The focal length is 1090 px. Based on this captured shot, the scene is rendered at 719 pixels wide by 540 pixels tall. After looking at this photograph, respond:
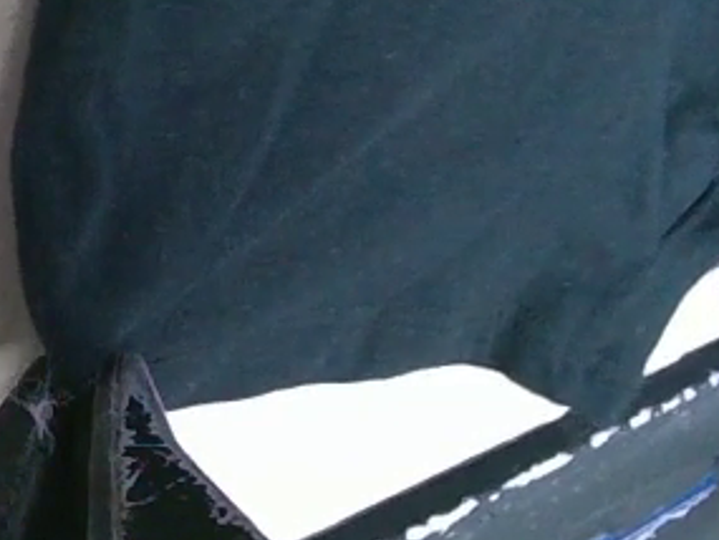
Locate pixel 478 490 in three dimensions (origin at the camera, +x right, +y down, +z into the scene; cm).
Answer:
(2.9, 5.8, 30.3)

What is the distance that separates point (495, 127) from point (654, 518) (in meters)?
0.254

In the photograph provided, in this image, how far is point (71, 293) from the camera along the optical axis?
0.148 meters

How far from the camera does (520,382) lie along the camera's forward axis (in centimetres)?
26.4

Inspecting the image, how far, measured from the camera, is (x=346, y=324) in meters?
0.203

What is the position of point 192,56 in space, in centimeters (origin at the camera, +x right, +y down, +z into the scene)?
(-2.2, -2.8, 14.1)

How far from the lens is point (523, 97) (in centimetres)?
19.7

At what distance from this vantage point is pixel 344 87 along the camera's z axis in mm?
164

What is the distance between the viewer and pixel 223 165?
0.153 metres

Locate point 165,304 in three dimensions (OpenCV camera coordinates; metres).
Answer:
(-0.029, 0.005, 0.160)

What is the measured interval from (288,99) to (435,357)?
9.5 cm

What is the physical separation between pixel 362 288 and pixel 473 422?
9.2 centimetres

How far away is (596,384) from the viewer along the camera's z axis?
29.2 centimetres

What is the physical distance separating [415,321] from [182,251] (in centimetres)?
7.6

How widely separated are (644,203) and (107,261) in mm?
138

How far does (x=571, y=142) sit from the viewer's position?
0.708 ft

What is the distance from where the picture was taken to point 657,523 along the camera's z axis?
411 millimetres

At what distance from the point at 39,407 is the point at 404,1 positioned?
0.083m
